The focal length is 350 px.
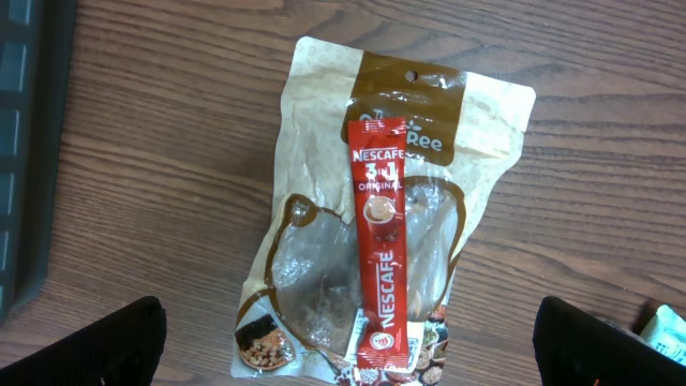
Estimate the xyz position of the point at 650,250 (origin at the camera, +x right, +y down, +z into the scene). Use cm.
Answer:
(21.1, 3.9, 23.8)

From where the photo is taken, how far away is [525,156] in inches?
9.13

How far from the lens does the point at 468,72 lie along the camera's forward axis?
224mm

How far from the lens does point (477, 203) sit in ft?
0.75

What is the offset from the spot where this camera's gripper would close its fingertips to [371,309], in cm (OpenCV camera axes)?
(1.7, 3.7, 11.8)

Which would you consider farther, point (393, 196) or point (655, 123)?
point (655, 123)

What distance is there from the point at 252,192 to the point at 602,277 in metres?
0.25

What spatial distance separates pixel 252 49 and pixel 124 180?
5.10 inches

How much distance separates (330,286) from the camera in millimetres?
225

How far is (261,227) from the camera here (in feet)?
0.81

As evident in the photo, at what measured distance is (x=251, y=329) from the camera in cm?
22.9

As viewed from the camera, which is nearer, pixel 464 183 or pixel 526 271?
pixel 464 183

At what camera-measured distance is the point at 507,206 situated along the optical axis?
23.8 centimetres

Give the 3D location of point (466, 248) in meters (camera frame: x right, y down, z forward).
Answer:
(0.085, 0.038, 0.243)

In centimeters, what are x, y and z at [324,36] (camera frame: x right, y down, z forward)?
(-1.3, -10.2, 22.5)

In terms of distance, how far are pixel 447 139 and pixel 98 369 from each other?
19.5cm

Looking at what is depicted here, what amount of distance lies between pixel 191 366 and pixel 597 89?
350 millimetres

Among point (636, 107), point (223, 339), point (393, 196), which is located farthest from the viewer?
point (223, 339)

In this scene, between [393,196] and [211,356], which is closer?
[393,196]

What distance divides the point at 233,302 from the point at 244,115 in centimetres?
13.7

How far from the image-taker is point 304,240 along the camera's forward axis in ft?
0.74

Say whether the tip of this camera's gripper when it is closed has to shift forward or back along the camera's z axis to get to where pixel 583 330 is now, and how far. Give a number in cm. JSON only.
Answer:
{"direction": "back", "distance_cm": 2.3}

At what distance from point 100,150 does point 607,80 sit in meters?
0.34

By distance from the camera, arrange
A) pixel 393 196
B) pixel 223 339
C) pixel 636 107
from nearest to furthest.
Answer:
1. pixel 393 196
2. pixel 636 107
3. pixel 223 339

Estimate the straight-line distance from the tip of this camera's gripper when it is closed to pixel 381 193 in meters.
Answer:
0.11

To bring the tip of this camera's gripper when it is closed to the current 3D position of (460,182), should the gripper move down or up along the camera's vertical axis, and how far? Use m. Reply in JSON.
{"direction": "up", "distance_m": 0.041}

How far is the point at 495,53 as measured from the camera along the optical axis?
0.730 feet
